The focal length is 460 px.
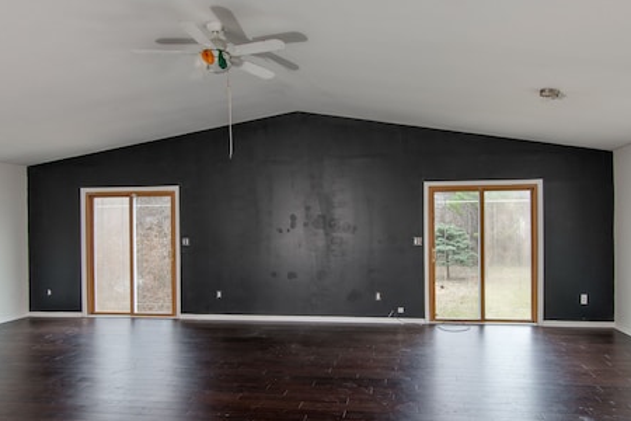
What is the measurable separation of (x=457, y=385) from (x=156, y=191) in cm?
523

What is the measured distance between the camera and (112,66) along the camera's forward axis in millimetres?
4152

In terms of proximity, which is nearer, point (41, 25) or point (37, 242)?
point (41, 25)

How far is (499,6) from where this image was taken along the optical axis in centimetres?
268

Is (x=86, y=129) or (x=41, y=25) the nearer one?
(x=41, y=25)

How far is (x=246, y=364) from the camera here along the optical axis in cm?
450

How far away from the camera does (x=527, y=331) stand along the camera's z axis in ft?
18.3

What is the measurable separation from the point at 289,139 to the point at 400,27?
3732 mm

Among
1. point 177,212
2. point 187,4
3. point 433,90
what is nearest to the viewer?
point 187,4

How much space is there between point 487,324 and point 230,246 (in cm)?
381

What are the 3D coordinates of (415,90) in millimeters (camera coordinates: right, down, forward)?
(1036, -1226, 4700)

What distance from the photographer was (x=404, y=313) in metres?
6.31

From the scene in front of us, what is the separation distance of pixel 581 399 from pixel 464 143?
3.78 metres

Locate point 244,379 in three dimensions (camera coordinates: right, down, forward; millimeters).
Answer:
(-628, 1513, 4032)

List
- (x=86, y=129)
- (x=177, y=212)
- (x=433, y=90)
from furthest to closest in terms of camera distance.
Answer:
(x=177, y=212) → (x=86, y=129) → (x=433, y=90)

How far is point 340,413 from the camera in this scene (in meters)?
3.23

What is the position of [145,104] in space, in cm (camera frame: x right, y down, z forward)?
(-195, -121, 536)

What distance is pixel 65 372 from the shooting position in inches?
171

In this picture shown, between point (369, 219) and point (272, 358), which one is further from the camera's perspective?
point (369, 219)

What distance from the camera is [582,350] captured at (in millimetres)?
4721

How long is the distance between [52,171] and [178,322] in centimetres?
317

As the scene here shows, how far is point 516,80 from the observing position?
392 centimetres

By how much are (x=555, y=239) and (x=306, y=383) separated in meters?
4.07
